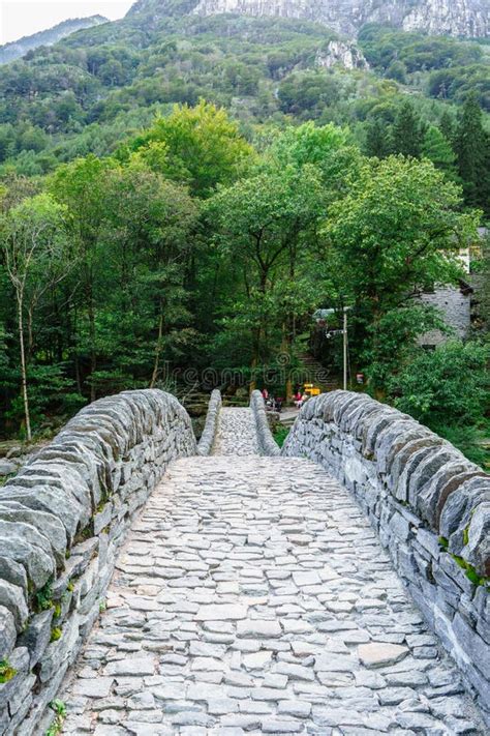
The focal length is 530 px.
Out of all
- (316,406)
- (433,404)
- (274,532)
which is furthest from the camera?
(433,404)

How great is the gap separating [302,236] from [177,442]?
18639 mm

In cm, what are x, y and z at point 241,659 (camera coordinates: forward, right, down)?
(278, -2, 154)

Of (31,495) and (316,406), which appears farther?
(316,406)

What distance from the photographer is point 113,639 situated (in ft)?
9.84

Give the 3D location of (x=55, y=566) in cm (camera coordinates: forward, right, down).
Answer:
(249, -90, 94)

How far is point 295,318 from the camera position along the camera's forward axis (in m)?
27.1

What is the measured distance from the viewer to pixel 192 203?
24719mm

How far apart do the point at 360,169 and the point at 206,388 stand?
42.4 ft

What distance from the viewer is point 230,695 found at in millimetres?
2490

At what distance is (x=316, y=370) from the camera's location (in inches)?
1208

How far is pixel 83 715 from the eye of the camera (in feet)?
7.73

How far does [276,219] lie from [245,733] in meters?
23.2

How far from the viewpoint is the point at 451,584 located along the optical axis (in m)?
2.76

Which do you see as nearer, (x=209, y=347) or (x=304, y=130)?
(x=209, y=347)

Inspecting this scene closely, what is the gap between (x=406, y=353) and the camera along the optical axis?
20.5 m

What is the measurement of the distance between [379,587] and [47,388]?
22.0m

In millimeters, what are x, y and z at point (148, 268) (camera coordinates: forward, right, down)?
(25688, -4713, -4839)

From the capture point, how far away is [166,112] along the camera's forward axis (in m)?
73.1

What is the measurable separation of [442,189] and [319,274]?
238 inches

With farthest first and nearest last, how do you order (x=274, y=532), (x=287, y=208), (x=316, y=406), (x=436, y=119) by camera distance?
(x=436, y=119) → (x=287, y=208) → (x=316, y=406) → (x=274, y=532)

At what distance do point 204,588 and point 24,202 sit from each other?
2024 cm

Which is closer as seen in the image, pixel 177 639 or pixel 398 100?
pixel 177 639
